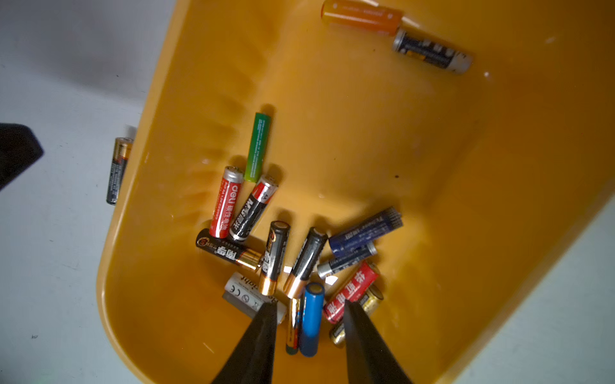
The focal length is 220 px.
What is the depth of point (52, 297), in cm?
20.3
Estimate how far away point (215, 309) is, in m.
0.16
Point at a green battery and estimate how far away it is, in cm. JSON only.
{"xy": [261, 119], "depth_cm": 13.5}
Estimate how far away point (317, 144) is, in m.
0.14
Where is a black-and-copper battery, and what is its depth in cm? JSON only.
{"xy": [122, 147], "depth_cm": 15.2}
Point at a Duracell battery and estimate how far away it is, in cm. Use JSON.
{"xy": [317, 237], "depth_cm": 14.2}
